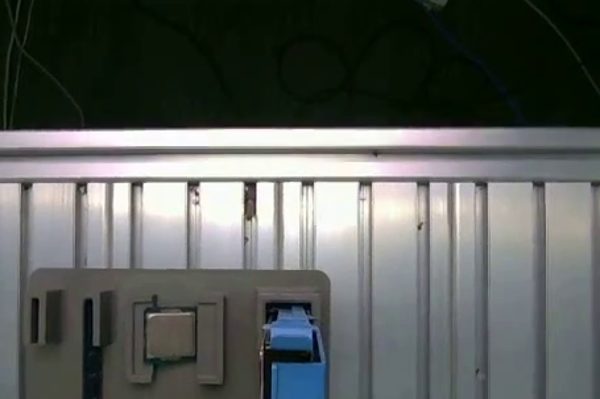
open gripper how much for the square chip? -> 3.3 centimeters
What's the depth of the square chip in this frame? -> 34.7 centimeters
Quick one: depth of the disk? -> 20.3 centimeters
